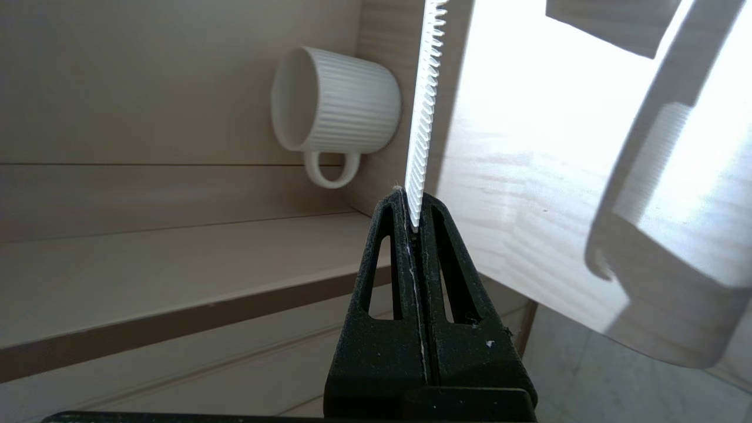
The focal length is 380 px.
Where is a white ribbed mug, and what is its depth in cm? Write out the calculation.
Position in the image: (335, 111)
Endpoints: (316, 184), (347, 55)
Apparent size = √((347 − 316)² + (184 − 55)²) = 133 px
Actual size ≈ 12.3 cm
Distance = focal length × actual size ÷ apparent size = 380 × 12.3 ÷ 133 = 35.1 cm
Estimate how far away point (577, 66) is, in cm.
24.4
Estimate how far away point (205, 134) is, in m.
0.356
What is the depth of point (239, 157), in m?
0.384
